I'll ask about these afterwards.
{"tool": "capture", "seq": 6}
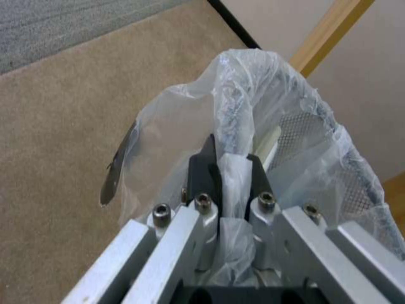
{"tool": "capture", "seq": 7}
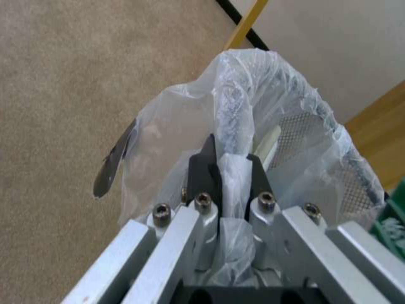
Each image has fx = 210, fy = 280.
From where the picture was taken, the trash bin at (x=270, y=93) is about 16.7 centimeters away.
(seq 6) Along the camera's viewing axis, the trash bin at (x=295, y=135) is 19.7 centimeters out.
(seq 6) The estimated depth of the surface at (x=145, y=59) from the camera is 69.6 centimeters.
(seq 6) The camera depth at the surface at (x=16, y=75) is 45.6 centimeters.
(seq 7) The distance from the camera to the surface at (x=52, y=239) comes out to 34.4 centimeters.
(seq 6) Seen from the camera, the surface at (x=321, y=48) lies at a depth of 54.0 centimeters.
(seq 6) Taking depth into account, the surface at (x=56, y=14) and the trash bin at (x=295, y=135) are 71.1 centimeters apart.
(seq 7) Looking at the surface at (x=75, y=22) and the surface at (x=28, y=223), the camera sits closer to the surface at (x=28, y=223).
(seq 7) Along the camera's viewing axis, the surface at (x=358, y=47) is 102.7 centimeters out.
